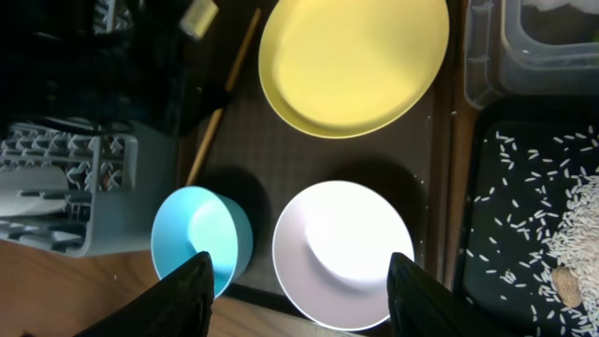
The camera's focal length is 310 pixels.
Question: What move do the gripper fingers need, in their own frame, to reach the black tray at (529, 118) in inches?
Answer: right: 7.1 inches; up: 0.3 inches; forward: 6.3 inches

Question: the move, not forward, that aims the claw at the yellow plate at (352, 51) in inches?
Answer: right: 2.1 inches; up: 2.0 inches

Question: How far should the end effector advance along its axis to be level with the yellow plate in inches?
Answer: 10.0 inches

